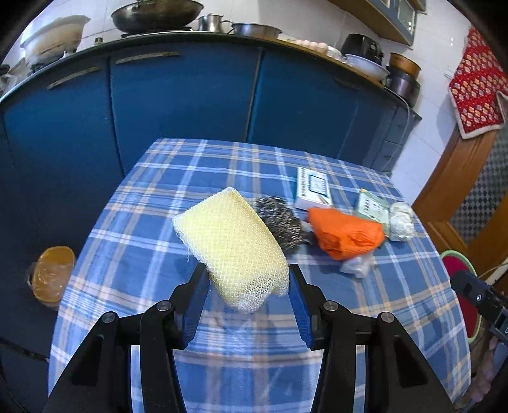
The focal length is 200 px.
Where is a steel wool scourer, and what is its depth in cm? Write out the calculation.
Location: (281, 222)
Edges: (265, 197), (298, 246)
Apparent size = sqrt((298 - 265)^2 + (246 - 197)^2) = 59 px
Real size ≈ 6.0 cm
Depth = focal length * real size / apparent size = 200 * 6.0 / 59 = 20.3 cm
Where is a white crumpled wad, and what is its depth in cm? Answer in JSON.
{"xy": [401, 220], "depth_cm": 21.8}
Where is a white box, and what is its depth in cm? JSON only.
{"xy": [313, 188], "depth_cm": 26.4}
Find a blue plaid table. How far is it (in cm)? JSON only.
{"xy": [158, 235], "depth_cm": 19.7}
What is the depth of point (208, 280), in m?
0.11
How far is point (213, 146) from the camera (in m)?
0.36
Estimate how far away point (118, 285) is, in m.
0.15
